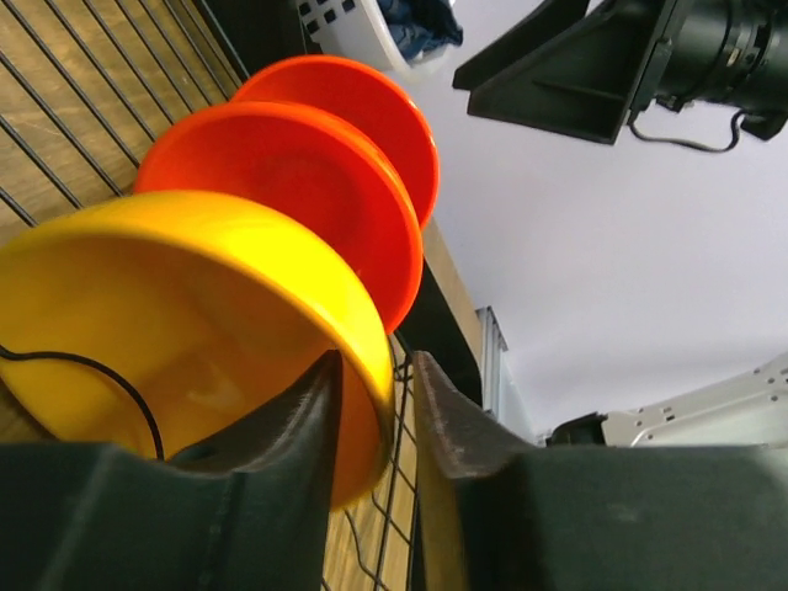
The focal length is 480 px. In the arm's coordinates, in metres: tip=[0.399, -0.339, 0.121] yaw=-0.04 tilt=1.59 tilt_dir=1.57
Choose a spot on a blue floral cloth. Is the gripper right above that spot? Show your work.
Blue floral cloth: pixel (422, 25)
Going straight down, the gripper lands at: (211, 414)
Error right in the image ≈ 0.040 m
Error up in the image ≈ 0.397 m
Image right, in the arm's axes = (cos(yaw), sin(yaw)) = (cos(-0.04), sin(-0.04)) = (0.999, -0.040)
Image up, in the arm's axes = (-sin(yaw), cos(yaw)) = (0.040, 0.999)
Move = error right * image right + error up * image up = 0.040 * (0.999, -0.040) + 0.397 * (0.040, 0.999) = (0.056, 0.395) m
Goal = tip + move = (0.399, -0.339) + (0.056, 0.395) = (0.455, 0.056) m
Distance to move = sqrt(0.056^2 + 0.395^2) = 0.399 m
Lined up (within 0.02 m)? 0.399 >= 0.02, so no
